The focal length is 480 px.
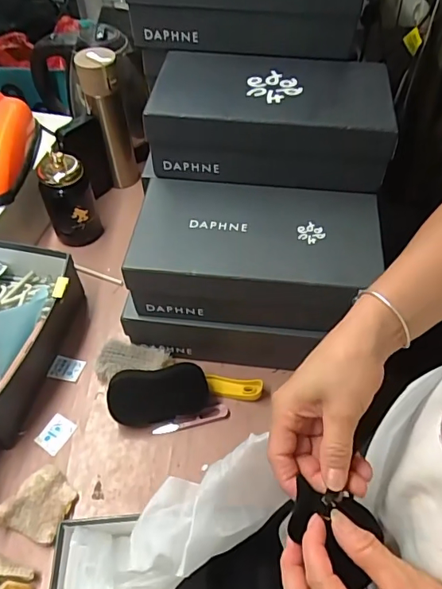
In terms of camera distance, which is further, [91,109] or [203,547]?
[91,109]

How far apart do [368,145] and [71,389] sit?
500mm

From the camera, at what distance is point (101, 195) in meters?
0.897

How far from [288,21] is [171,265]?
1.159 feet

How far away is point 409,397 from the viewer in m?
0.470

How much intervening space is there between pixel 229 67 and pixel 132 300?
1.108 ft

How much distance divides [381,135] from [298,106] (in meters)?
0.104

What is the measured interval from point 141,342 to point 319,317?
251mm

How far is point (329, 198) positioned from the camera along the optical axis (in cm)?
61.7

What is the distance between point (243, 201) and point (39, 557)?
47.7cm

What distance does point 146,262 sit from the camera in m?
0.548

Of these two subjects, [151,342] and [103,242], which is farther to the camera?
[103,242]

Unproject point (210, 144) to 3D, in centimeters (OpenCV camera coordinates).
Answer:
(-1.3, -18.2, 58.6)

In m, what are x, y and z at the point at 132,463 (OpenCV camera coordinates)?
(-0.111, 0.211, 0.611)

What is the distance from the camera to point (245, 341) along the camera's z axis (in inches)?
25.15

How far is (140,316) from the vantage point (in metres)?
0.628

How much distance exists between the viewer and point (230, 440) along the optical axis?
2.073ft

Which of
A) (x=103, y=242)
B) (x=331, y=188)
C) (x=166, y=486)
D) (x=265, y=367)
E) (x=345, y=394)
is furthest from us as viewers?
(x=103, y=242)

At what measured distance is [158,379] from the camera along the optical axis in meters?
0.620

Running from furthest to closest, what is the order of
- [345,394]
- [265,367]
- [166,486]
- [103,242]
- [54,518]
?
[103,242] > [265,367] > [54,518] > [166,486] > [345,394]

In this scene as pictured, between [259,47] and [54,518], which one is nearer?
[54,518]

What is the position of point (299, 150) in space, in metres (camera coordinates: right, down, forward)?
(0.095, -0.175, 0.583)

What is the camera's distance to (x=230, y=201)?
0.611 metres
